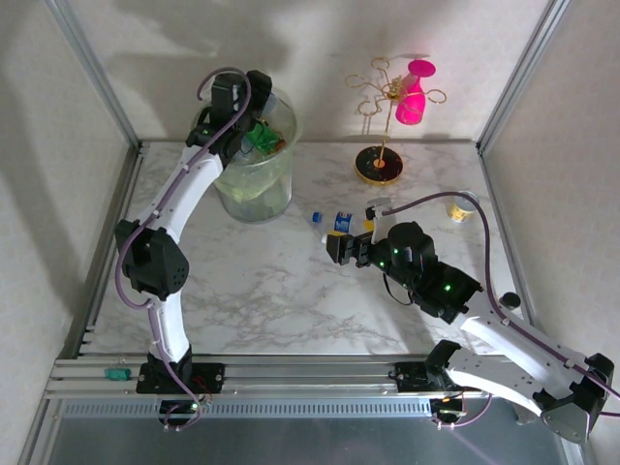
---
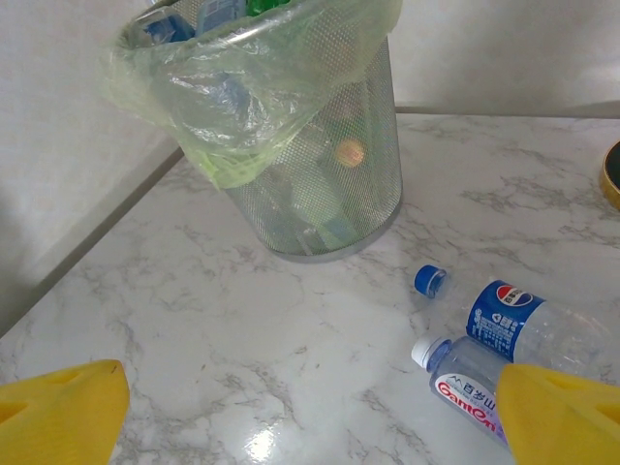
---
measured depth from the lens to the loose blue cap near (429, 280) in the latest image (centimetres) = 37
